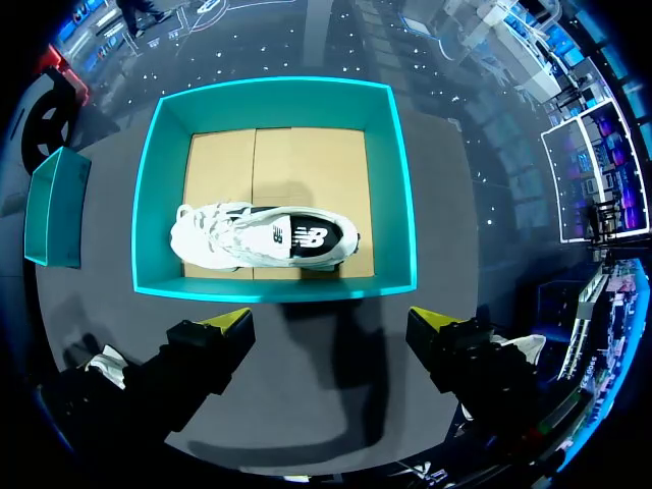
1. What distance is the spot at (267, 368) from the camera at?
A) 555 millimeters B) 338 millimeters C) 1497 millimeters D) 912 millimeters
B) 338 millimeters
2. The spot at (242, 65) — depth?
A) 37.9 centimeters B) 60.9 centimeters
A) 37.9 centimeters
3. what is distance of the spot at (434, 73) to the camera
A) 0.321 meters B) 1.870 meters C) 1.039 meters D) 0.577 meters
C) 1.039 meters
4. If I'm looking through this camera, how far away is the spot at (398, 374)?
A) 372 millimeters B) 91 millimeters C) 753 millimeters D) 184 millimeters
A) 372 millimeters
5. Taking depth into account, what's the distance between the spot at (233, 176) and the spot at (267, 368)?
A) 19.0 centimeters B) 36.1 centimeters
B) 36.1 centimeters
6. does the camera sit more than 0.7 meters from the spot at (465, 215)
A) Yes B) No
B) No
